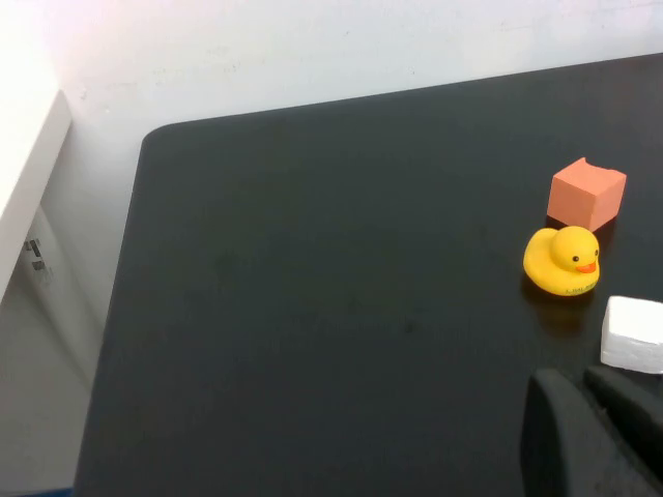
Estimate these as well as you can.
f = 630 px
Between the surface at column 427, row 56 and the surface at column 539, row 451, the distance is sixty-one centimetres.
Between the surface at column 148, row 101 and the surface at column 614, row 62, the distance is fifty centimetres.
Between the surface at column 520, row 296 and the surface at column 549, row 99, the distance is twenty-nine centimetres.
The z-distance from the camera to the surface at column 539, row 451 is eleven centimetres.
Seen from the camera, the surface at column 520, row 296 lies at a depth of forty-three centimetres.
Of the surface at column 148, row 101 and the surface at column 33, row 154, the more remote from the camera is the surface at column 148, row 101.
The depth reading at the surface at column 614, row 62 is sixty-nine centimetres.
